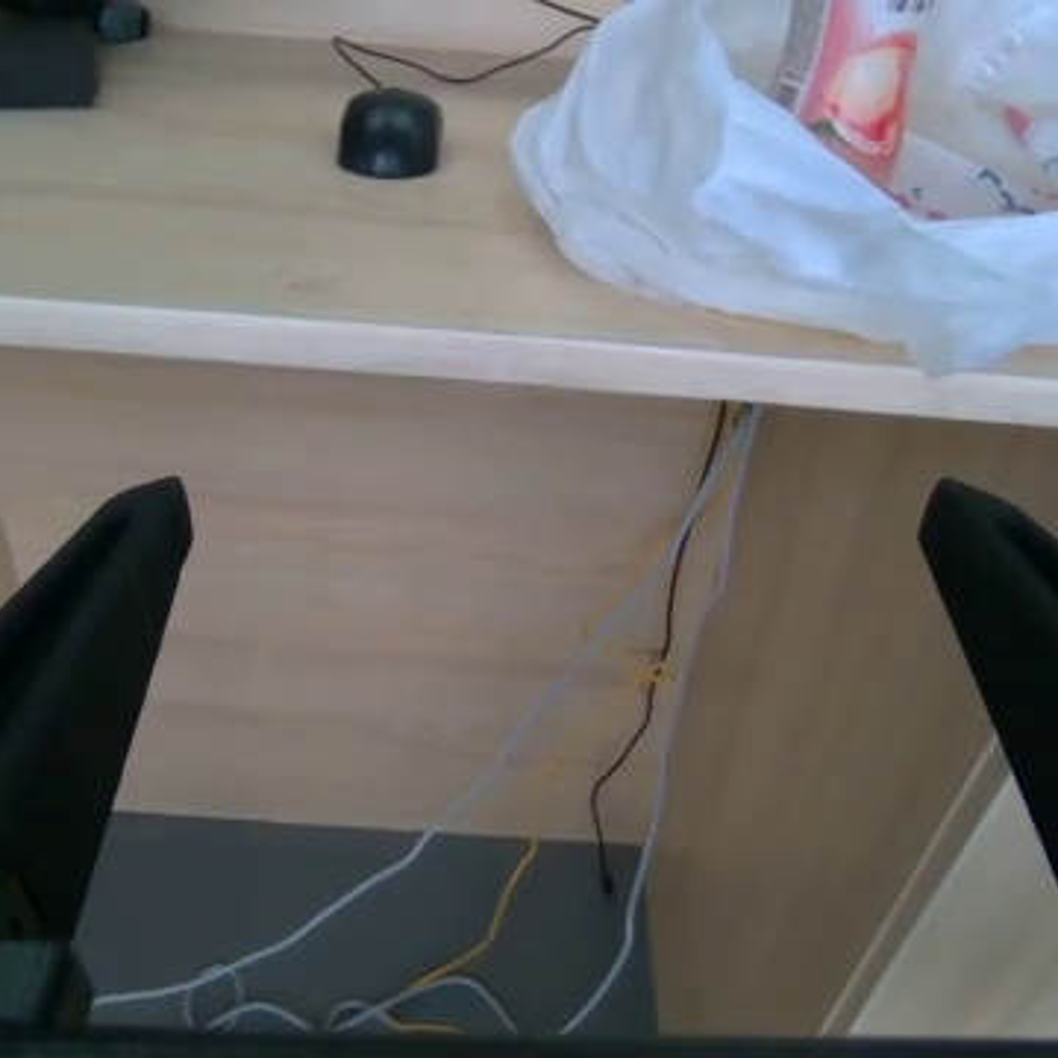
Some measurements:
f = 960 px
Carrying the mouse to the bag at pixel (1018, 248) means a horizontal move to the right in the frame.
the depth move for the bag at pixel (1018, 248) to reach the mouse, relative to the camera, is farther
